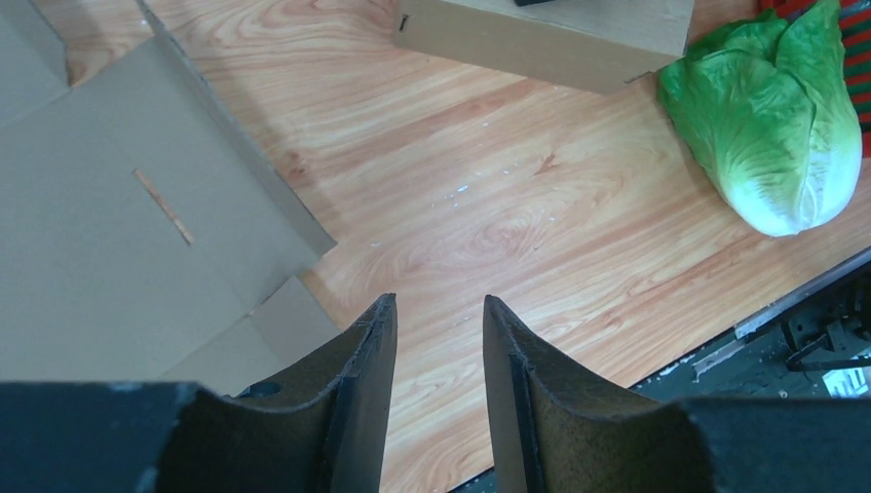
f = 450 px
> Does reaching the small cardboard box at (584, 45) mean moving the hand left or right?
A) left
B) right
B
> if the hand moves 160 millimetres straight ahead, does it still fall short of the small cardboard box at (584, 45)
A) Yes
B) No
A
